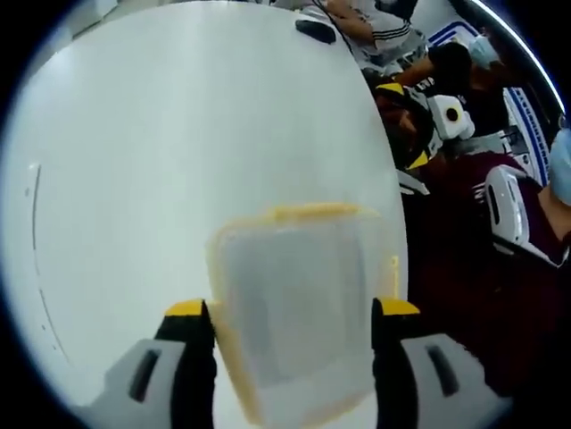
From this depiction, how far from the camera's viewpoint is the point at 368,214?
0.241m

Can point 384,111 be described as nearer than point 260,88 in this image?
No

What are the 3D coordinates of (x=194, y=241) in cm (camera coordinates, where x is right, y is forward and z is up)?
(-8.9, 15.7, -2.6)

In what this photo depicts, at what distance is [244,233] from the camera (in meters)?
0.176

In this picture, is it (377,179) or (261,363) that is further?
(377,179)

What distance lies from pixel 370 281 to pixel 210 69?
364 millimetres

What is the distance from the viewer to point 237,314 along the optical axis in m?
0.162

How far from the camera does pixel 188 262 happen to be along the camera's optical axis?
152mm

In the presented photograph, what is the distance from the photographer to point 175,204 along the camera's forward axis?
0.154m

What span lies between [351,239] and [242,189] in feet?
0.470

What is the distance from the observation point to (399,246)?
0.858ft

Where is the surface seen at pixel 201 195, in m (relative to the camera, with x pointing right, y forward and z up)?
(-0.085, 0.165, 0.017)

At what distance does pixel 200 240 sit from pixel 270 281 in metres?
0.080

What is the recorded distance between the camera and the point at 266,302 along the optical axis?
0.175 metres

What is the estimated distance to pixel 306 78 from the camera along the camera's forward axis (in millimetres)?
237

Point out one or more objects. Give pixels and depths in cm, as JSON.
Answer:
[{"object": "box", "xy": [300, 308], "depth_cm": 18.7}]

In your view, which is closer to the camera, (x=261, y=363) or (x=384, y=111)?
(x=261, y=363)

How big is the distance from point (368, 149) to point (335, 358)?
0.309 meters
